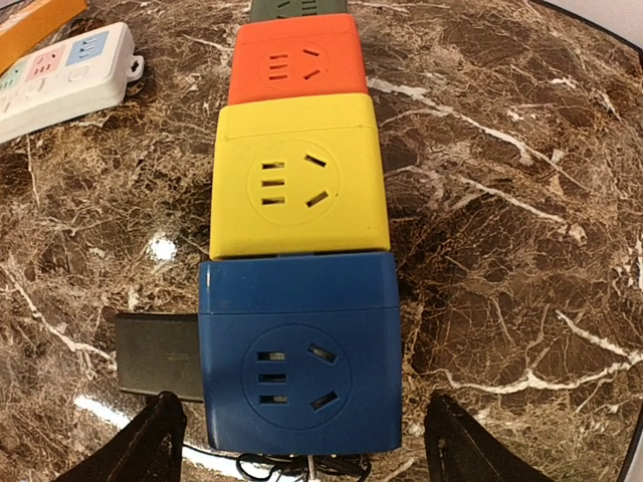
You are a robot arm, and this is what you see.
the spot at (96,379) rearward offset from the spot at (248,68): 2.5 in
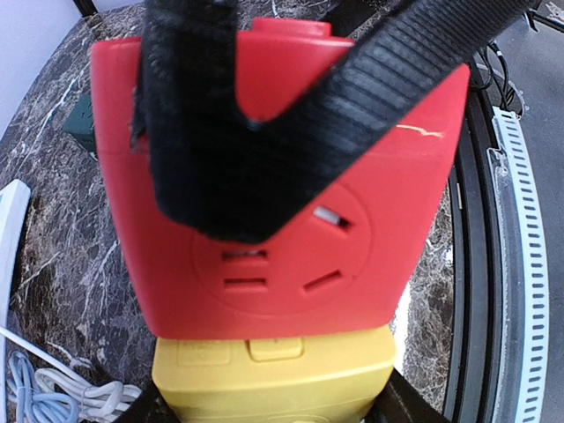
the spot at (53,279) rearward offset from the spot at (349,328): 8.6 in
